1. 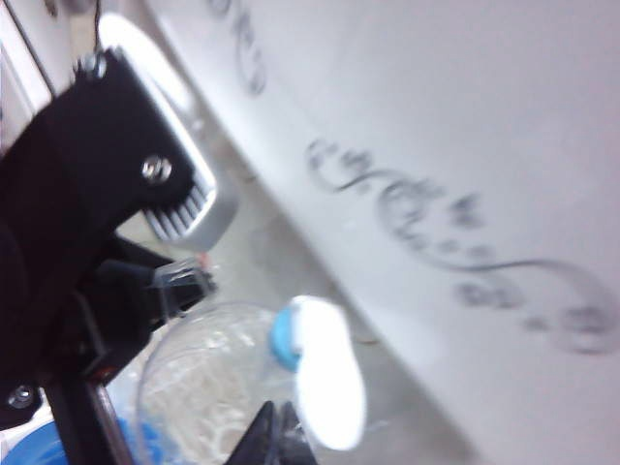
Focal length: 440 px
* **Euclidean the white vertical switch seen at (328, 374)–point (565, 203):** 8 cm
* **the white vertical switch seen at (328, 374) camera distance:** 13 cm
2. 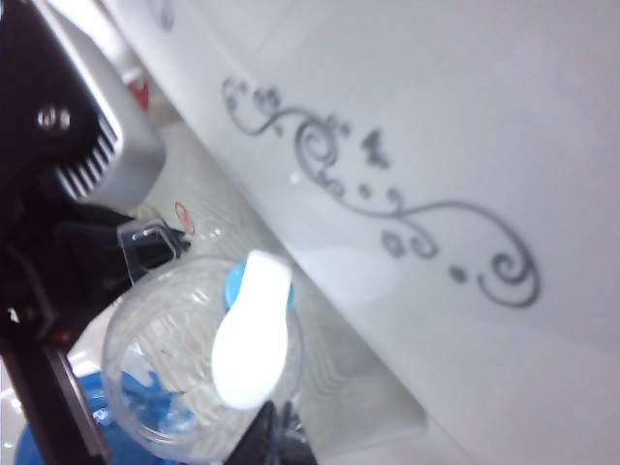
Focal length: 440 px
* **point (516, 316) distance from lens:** 8 cm
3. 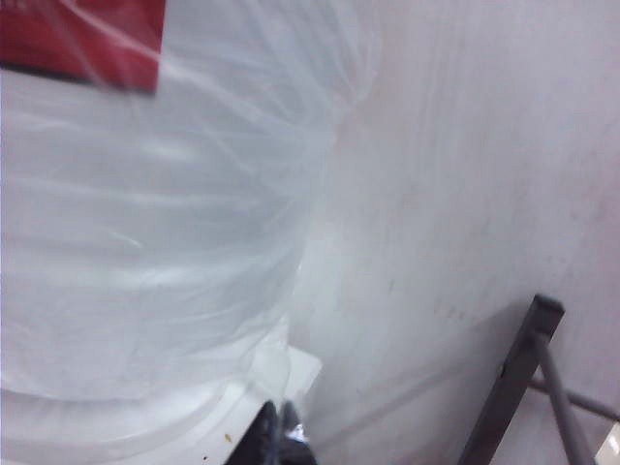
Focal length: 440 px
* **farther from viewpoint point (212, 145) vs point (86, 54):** point (212, 145)
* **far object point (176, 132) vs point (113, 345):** point (113, 345)
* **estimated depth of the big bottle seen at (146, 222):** 18 cm
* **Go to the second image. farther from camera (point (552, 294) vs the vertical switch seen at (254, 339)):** the vertical switch seen at (254, 339)
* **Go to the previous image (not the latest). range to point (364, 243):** 10 cm
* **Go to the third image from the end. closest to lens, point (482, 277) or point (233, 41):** point (482, 277)
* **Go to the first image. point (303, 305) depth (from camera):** 15 cm
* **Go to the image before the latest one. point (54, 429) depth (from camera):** 15 cm
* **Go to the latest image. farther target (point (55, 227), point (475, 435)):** point (475, 435)
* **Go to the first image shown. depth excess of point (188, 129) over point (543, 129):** 5 cm
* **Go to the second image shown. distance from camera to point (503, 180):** 7 cm
